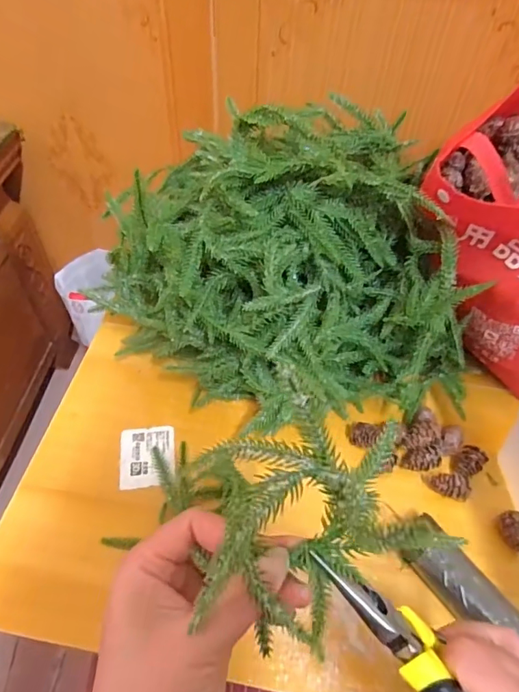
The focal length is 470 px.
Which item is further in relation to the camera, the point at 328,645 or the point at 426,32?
the point at 426,32

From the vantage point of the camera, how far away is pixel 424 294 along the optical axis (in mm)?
398

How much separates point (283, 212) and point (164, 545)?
0.914ft

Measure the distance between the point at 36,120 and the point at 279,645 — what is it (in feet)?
2.523

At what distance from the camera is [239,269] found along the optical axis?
398 mm

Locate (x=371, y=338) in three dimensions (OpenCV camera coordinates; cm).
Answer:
(10.1, -0.6, 42.8)

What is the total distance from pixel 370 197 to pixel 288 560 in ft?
0.991

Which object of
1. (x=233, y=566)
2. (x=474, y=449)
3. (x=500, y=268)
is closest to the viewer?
(x=233, y=566)

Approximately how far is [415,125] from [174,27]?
331mm

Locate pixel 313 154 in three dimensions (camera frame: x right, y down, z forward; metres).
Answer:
(0.042, -0.151, 0.374)

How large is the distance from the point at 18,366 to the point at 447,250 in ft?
2.596

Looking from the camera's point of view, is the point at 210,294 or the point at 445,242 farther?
the point at 210,294

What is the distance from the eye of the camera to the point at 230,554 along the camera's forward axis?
18.7 centimetres

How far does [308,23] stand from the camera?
0.565 m

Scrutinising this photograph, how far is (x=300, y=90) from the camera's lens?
0.618 m

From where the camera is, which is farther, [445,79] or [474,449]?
[445,79]

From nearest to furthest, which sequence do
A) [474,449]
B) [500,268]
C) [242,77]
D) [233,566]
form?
1. [233,566]
2. [500,268]
3. [474,449]
4. [242,77]

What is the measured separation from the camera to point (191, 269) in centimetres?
39.3

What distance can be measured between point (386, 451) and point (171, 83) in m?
0.551

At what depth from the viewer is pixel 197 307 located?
0.405m

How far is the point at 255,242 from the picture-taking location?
15.26 inches

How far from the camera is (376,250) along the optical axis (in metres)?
0.405

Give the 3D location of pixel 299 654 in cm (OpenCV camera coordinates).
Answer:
(2.9, 22.7, 34.9)
